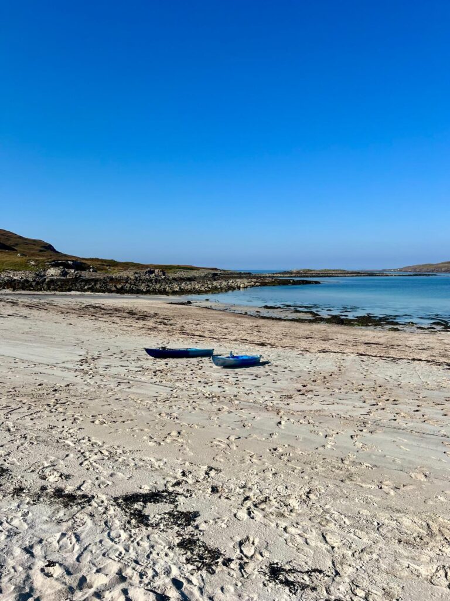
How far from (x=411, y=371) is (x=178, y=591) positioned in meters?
12.4

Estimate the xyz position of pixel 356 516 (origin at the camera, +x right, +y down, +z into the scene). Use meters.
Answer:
(1.83, 3.01, 5.26)

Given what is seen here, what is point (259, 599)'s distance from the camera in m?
3.89

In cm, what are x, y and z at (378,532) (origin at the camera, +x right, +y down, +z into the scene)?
(200, 302, 493)

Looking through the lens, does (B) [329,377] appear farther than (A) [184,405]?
Yes

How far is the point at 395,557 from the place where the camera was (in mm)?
4508

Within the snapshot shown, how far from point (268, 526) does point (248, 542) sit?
0.40m

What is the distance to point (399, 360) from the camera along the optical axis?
15.8 meters

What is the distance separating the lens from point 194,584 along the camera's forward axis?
406 cm

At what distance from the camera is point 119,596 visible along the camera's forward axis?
3828 millimetres

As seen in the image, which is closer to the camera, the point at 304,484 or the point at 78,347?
the point at 304,484

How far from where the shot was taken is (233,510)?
5.32 m

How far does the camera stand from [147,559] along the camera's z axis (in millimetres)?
4379

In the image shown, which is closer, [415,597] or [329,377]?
[415,597]

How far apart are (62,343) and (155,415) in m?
9.39

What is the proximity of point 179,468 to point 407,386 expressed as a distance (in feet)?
27.6

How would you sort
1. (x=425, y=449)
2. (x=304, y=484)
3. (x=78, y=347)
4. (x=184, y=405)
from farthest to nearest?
(x=78, y=347)
(x=184, y=405)
(x=425, y=449)
(x=304, y=484)

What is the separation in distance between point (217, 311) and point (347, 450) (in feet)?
89.8

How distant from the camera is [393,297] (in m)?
53.5

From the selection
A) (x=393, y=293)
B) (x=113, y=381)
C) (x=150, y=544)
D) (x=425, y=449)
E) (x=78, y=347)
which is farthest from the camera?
(x=393, y=293)

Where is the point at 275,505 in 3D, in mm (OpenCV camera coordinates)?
(733, 2962, 5461)

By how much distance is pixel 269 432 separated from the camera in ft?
26.3

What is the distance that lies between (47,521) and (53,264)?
70.9 m
